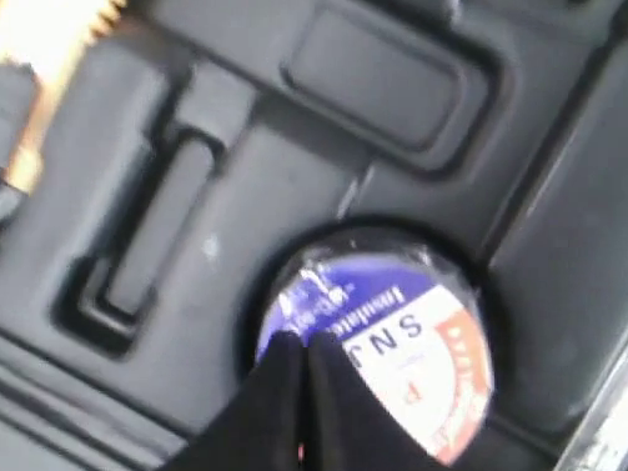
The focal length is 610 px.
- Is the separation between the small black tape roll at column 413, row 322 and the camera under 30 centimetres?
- Yes
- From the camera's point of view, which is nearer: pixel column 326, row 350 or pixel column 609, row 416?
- Pixel column 326, row 350
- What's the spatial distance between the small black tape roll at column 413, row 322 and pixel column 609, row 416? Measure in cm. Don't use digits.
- Five centimetres
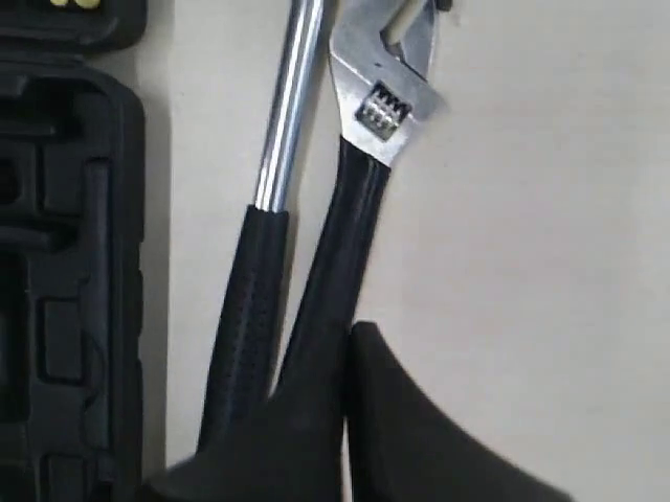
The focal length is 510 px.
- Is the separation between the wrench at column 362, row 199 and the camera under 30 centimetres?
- Yes
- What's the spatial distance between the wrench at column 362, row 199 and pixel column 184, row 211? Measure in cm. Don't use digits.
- Eight centimetres
